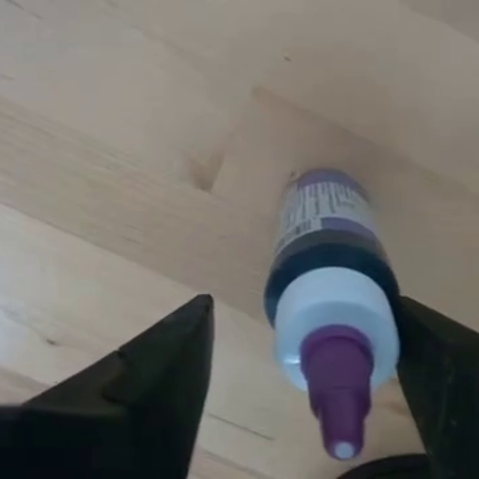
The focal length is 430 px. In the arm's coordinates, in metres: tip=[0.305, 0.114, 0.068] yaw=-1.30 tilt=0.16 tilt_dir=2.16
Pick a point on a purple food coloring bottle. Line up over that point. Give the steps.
Purple food coloring bottle: at (330, 266)
Where the gripper would land: (312, 314)
Offset right in the image ~ 0.003 m
Offset up in the image ~ 0.016 m
Image right, in the arm's axes = (cos(yaw), sin(yaw)) = (cos(-1.30), sin(-1.30)) = (0.267, -0.964)
Image up, in the arm's axes = (-sin(yaw), cos(yaw)) = (0.964, 0.267)
Move = offset right * image right + offset up * image up = 0.003 * (0.267, -0.964) + 0.016 * (0.964, 0.267) = (0.016, 0.001) m
Target = tip + move = (0.305, 0.114) + (0.016, 0.001) = (0.321, 0.115) m
Length of the move = sqrt(0.016**2 + 0.001**2) = 0.016 m
Lined up to begin with (within 0.02 m)? 0.016 < 0.02, so yes
